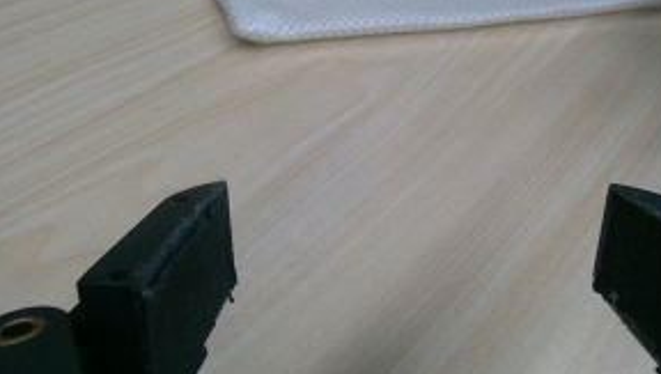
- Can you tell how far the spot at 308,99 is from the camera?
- 8.3in
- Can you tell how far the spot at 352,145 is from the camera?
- 7.8in
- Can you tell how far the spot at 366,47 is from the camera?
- 9.2in
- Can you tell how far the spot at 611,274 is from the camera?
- 3.4in
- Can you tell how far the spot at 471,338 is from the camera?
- 6.2in
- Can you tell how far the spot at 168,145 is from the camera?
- 7.6in
